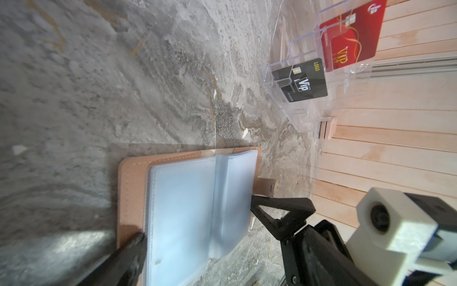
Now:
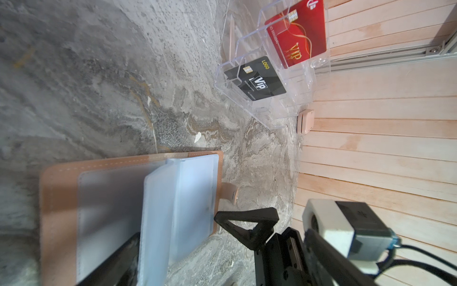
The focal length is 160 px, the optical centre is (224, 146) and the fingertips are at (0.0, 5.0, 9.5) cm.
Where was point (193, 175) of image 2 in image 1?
[240, 167]
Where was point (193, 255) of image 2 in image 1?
[231, 247]
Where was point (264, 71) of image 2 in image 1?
[312, 73]
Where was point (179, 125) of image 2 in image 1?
[233, 120]
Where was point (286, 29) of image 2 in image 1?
[342, 32]
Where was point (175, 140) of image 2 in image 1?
[229, 133]
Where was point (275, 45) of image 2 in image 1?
[324, 47]
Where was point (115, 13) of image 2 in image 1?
[200, 10]
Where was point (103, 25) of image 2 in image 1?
[192, 20]
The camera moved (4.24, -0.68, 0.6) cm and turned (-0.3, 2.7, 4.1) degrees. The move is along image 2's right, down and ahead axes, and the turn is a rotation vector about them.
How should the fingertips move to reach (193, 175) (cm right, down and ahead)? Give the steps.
In image 1: (240, 167)
Lens distortion: small
With the camera's turn undone = (240, 167) rotated by (0.3, -2.7, -4.1) degrees = (234, 165)
Shift in x = 234 - 193 = 41 px
Pixels from centre = 234 - 224 = 10 px
Depth = (focal length × move right - pixels from centre × move ahead) / shift = (160 × 4.24 - 10 × 0.6) / 41 = (678.4 - 6) / 41 = 672.4 / 41 = 16.4 cm
Right of the camera ≈ -3.1 cm
Down from the camera ≈ 2.8 cm
From the fingertips = (right, down, depth) - fingertips = (-3.1, 2.8, 16.4) - (0.0, 5.0, 9.5) = (-3.1, -2.2, 6.9) cm
Is that point where the fingertips would close? no
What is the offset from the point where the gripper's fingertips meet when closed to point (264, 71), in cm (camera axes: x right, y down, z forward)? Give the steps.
In image 1: (312, 73)
Lens distortion: small
With the camera's turn undone = (312, 73) rotated by (0.3, -2.7, -4.1) degrees = (297, 68)
Shift in x = 297 - 264 = 33 px
Pixels from centre = 297 - 224 = 73 px
Depth = (focal length × move right - pixels from centre × move ahead) / shift = (160 × 4.24 - 73 × 0.6) / 33 = (678.4 - 43.8) / 33 = 634.6 / 33 = 19.2 cm
Right of the camera ≈ 4.8 cm
Down from the camera ≈ -8.4 cm
From the fingertips = (right, down, depth) - fingertips = (4.8, -8.4, 19.2) - (0.0, 5.0, 9.5) = (4.8, -13.4, 9.7) cm
Is that point where the fingertips would close? no
